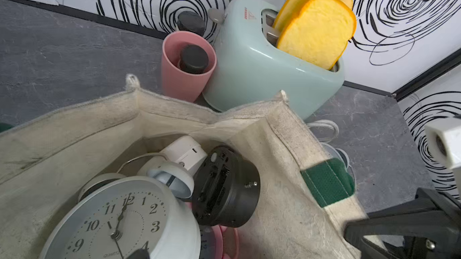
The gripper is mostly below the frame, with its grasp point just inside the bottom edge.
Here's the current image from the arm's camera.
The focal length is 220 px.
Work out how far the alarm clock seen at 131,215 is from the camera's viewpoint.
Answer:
Looks like 20.3 cm.
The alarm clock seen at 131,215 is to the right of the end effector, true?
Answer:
no
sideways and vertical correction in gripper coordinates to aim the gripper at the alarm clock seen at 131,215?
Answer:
The gripper should go 11.2 cm left and 6.9 cm down.
